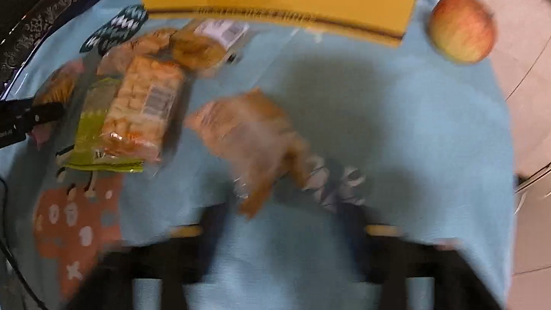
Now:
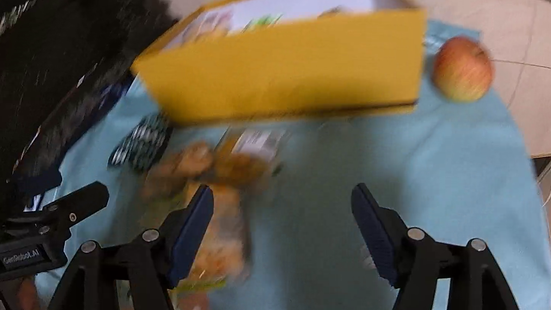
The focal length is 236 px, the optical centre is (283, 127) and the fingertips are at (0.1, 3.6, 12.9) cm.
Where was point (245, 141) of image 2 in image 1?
[207, 26]
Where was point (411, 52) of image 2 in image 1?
out of view
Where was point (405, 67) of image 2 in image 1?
out of view
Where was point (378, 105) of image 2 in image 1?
[361, 27]
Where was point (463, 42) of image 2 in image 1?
out of view
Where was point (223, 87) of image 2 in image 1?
out of view
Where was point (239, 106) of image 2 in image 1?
out of view
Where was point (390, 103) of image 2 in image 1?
[375, 29]
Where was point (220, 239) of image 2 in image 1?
[145, 113]
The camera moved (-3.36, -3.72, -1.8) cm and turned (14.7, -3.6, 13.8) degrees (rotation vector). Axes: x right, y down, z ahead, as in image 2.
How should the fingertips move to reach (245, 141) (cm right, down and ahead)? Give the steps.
In image 1: (207, 26)
Lens distortion: too large to triangulate
Estimated depth ~ 23.5 cm
Right of the camera = (x - centre x) * depth / focal length = (245 - 283) * 23.5 / 236 = -3.8 cm
Down from the camera = (y - centre y) * depth / focal length = (141 - 127) * 23.5 / 236 = 1.4 cm
From the fingertips = (right, down, depth) - fingertips = (-3.8, 1.4, 23.5) - (0.1, 3.6, 12.9) = (-3.9, -2.2, 10.6) cm
Would closing now pinch that exact spot? no
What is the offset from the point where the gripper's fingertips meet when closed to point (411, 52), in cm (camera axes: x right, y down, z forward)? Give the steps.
In image 1: out of view, so can't triangulate
Estimated depth ~ 18.9 cm
Right of the camera ~ 11.9 cm
Down from the camera ~ -6.9 cm
From the fingertips = (right, down, depth) - fingertips = (11.9, -6.9, 18.9) - (0.1, 3.6, 12.9) = (11.8, -10.5, 6.0) cm
Would closing now pinch that exact spot? no
